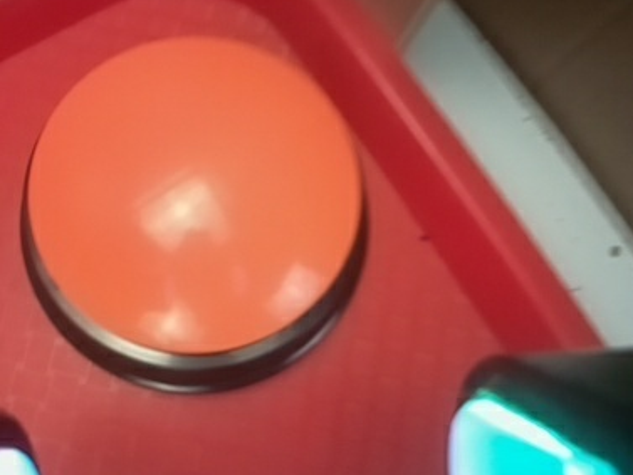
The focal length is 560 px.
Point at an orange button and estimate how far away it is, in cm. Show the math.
Location: (193, 203)
Edges: (27, 194), (361, 194)
Span in the image = 361 - 27 = 334 px
Physical span ~ 7.0 cm
Depth = focal length * physical span / span in the image = 560 * 7.0 / 334 = 11.7 cm
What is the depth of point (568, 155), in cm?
16.6
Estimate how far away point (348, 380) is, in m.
0.14
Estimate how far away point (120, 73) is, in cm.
12.1
